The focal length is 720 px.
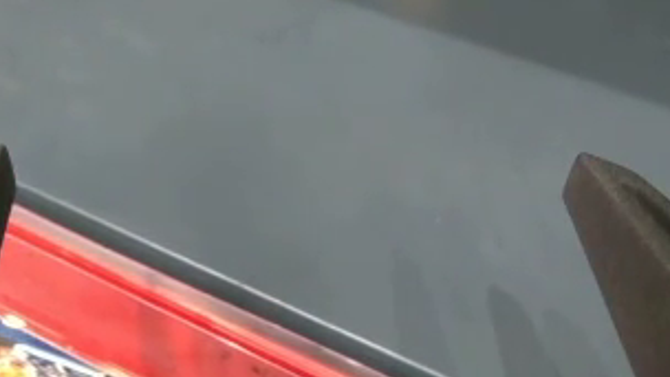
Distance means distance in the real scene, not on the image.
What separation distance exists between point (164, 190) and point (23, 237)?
51mm

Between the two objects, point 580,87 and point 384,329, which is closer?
point 384,329

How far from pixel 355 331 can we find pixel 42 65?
6.37 inches

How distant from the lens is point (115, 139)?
0.258 meters

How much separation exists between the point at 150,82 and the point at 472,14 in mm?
146

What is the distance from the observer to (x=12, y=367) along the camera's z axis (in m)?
0.448

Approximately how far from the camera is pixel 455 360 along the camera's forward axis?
22.6 cm

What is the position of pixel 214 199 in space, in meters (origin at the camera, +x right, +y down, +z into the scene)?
(-0.043, 0.004, 0.250)

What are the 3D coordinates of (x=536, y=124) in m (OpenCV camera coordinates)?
(0.078, -0.025, 0.294)

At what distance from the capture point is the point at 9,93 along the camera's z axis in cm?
26.3

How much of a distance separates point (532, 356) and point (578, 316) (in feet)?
0.080

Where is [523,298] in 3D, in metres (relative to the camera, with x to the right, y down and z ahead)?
(0.061, 0.036, 0.245)

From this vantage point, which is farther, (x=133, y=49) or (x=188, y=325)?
(x=133, y=49)

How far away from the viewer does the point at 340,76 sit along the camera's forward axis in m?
0.293

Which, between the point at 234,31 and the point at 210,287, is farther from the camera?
the point at 234,31

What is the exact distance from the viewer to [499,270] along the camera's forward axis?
0.252 meters

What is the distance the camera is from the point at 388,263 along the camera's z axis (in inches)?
9.70

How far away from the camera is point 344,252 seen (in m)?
0.247

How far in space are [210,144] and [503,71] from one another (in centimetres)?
12.8

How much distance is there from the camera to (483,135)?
28.7 cm

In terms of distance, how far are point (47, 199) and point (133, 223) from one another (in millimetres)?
32
